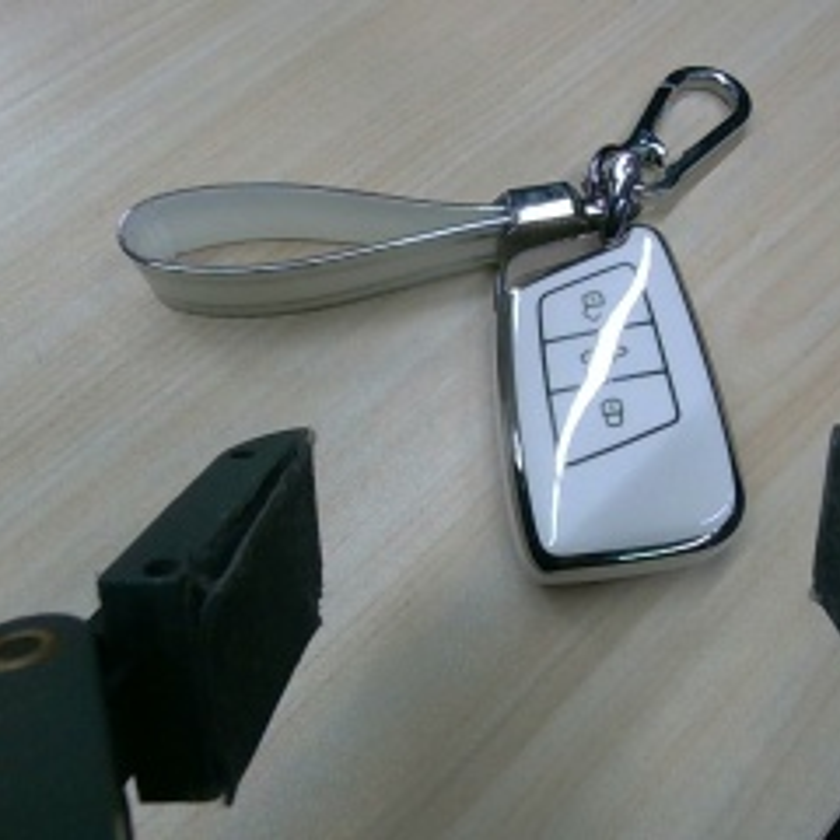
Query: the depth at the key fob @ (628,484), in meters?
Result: 0.127 m
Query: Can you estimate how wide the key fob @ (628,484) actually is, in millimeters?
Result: 38 mm
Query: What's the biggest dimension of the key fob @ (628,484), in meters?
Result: 0.058 m
